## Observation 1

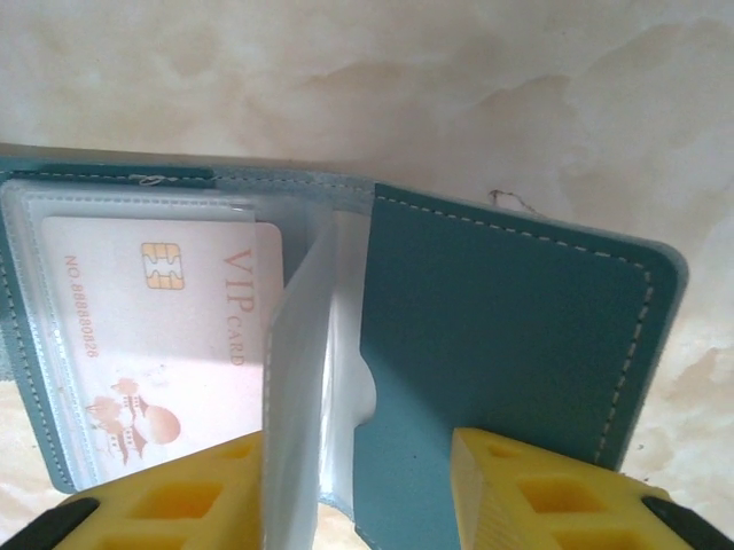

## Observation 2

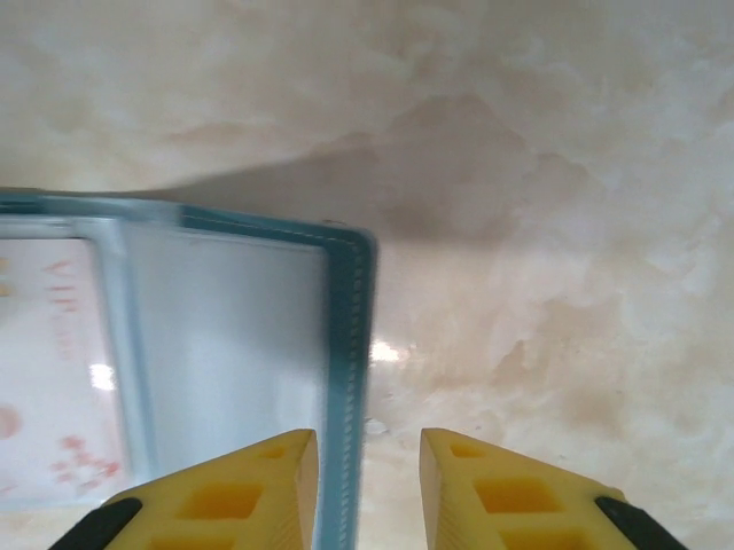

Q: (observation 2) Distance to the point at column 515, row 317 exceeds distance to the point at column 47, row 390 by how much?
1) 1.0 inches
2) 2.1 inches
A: 1)
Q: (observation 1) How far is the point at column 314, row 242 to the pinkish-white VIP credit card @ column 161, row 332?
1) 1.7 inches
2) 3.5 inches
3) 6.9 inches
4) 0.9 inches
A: 1)
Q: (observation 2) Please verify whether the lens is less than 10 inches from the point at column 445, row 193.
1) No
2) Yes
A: 2)
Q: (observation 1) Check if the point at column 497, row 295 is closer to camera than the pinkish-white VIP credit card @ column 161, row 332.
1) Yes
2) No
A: 1)
